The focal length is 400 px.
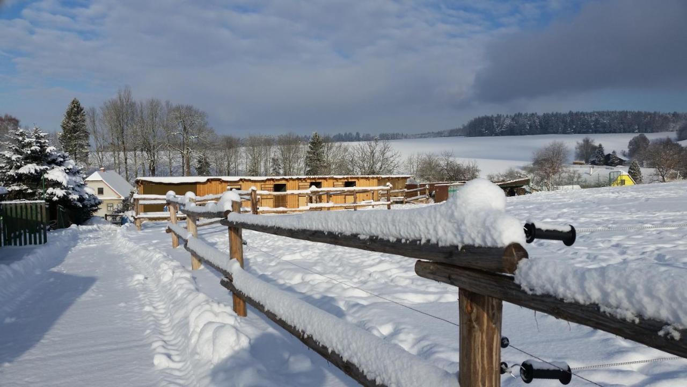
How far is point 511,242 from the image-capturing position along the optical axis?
1307 millimetres

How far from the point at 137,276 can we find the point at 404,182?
26.5 m

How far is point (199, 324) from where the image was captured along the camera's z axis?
150 inches

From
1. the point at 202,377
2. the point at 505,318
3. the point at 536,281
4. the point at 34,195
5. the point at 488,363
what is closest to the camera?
the point at 536,281

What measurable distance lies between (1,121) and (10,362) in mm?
74091

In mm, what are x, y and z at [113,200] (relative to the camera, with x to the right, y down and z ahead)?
(-26296, 767, 45625)

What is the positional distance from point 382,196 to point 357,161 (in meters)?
33.0

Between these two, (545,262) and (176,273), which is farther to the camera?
(176,273)

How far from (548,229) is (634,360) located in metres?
2.33

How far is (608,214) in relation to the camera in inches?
439

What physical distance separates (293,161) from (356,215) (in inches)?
2383

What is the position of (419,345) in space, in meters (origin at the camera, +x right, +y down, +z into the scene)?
(0.65, 1.30, 3.41)

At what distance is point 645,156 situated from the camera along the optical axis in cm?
6662

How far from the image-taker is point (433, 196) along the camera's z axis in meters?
31.2

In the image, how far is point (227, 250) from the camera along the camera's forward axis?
27.2 ft

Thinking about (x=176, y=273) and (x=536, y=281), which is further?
(x=176, y=273)

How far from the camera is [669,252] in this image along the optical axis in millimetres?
6105

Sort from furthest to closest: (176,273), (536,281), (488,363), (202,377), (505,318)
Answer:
(176,273) > (505,318) > (202,377) > (488,363) > (536,281)

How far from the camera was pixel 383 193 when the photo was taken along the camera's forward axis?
21891 millimetres

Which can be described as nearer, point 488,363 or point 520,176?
point 488,363

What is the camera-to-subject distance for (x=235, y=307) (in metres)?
4.27

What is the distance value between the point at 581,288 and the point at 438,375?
28.3 inches

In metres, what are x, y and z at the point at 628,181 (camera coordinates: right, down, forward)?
(31.77, -1.34, 44.44)
